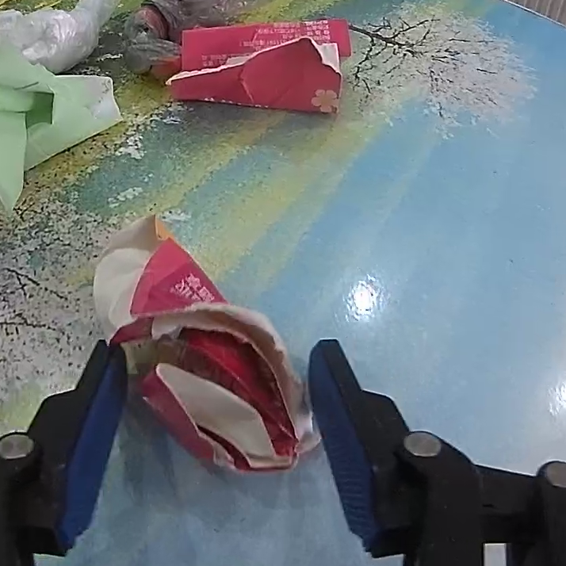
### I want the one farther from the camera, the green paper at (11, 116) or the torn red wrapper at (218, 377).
The green paper

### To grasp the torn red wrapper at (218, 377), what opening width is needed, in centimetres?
Approximately 3.2cm

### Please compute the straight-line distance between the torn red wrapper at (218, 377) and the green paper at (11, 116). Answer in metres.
Approximately 0.116m

